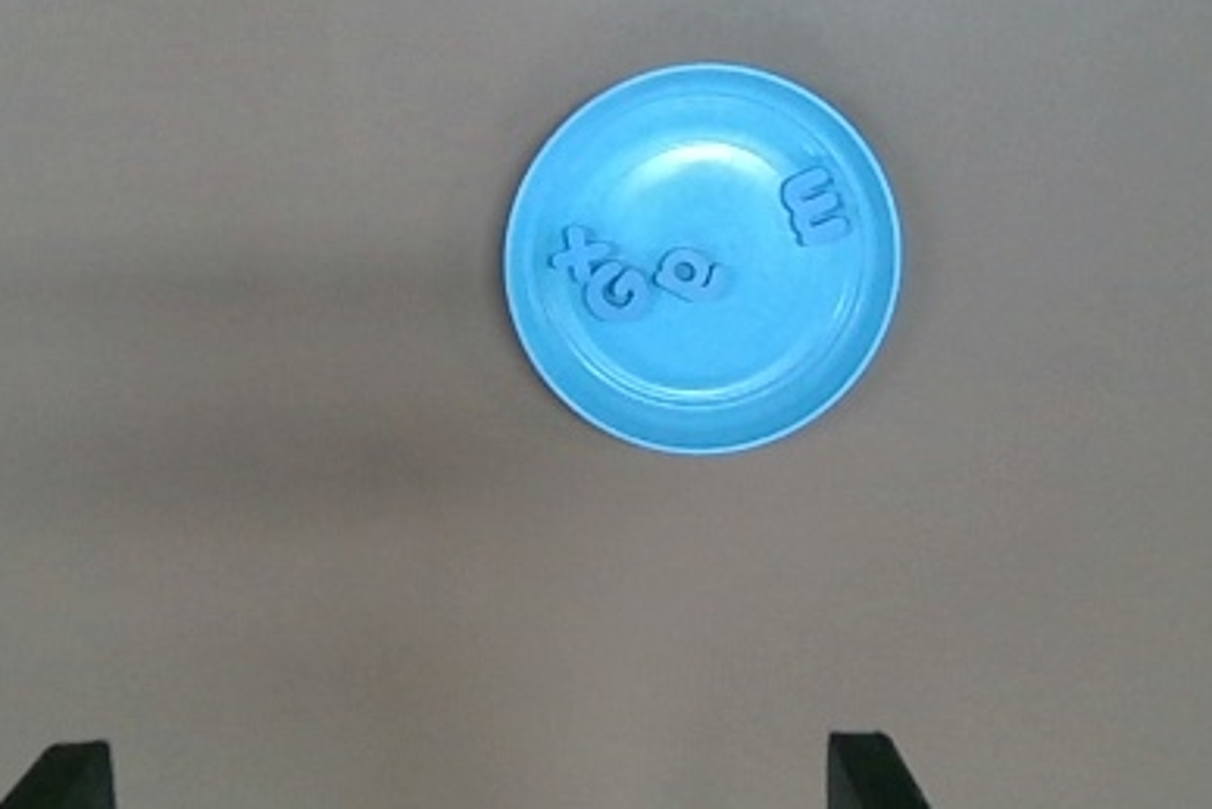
how wide the blue plate is? Give it in cm. Return JSON.

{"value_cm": 19.8}

What's the distance to the blue plate from the camera position? Give it in cm. Return JSON.

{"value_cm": 62.1}

